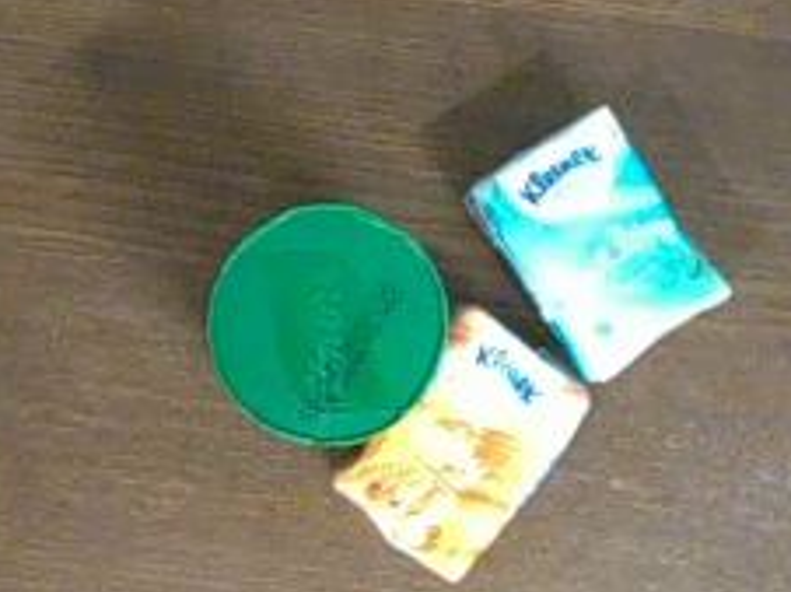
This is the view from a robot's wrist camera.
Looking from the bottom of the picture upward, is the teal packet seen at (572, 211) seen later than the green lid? yes
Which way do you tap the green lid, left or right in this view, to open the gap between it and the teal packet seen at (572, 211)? left
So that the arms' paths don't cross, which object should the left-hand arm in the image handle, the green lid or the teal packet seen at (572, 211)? the green lid
